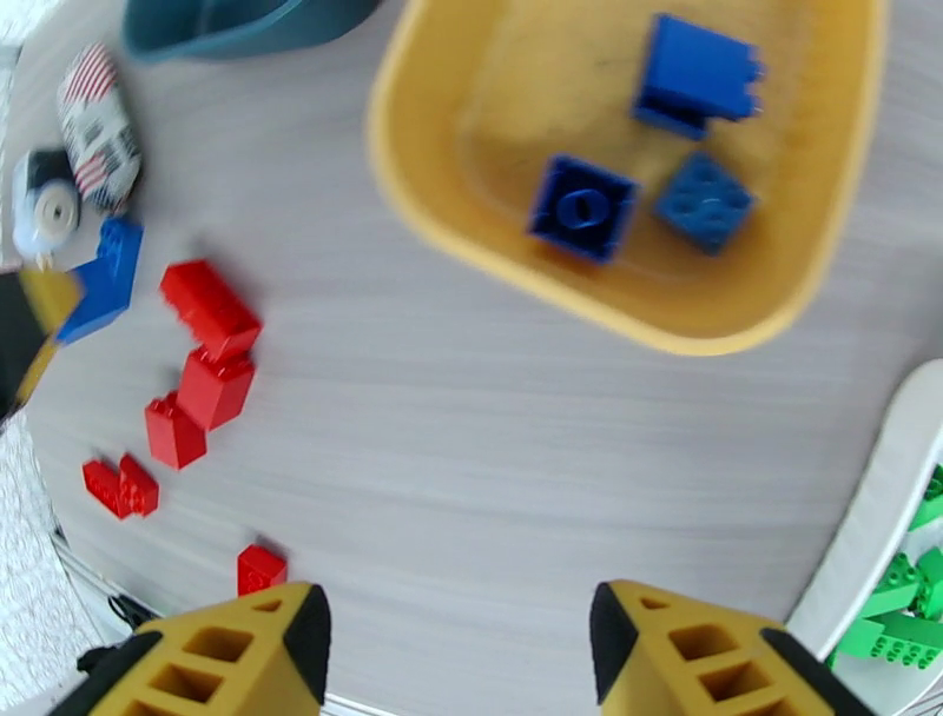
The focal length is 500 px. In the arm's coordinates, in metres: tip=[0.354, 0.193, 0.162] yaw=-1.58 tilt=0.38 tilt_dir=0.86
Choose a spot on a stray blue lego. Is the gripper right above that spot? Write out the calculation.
Stray blue lego: at (584, 207)
Where the gripper would land: (567, 394)
Offset right in the picture ~ 0.009 m
Offset up in the picture ~ 0.082 m
Picture right, in the arm's axes = (cos(yaw), sin(yaw)) = (cos(-1.58), sin(-1.58)) = (-0.009, -1.000)
Picture up, in the arm's axes = (-sin(yaw), cos(yaw)) = (1.000, -0.009)
Move = offset right * picture right + offset up * picture up = 0.009 * (-0.009, -1.000) + 0.082 * (1.000, -0.009) = (0.082, -0.010) m
New position = tip + move = (0.354, 0.193) + (0.082, -0.010) = (0.436, 0.183) m
Length of the move = sqrt(0.082**2 + (-0.010)**2) = 0.083 m
Lined up (within 0.02 m)? 0.083 >= 0.02, so no
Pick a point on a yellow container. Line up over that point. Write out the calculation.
Yellow container: at (489, 87)
Where the gripper would land: (567, 394)
Offset right in the picture ~ -0.033 m
Offset up in the picture ~ 0.142 m
Picture right, in the arm's axes = (cos(yaw), sin(yaw)) = (cos(-1.58), sin(-1.58)) = (-0.009, -1.000)
Picture up, in the arm's axes = (-sin(yaw), cos(yaw)) = (1.000, -0.009)
Move = offset right * picture right + offset up * picture up = -0.033 * (-0.009, -1.000) + 0.142 * (1.000, -0.009) = (0.142, 0.032) m
New position = tip + move = (0.354, 0.193) + (0.142, 0.032) = (0.496, 0.225) m
Length of the move = sqrt(0.142**2 + 0.032**2) = 0.146 m
Lined up before the move (within 0.02 m)? 0.146 >= 0.02, so no
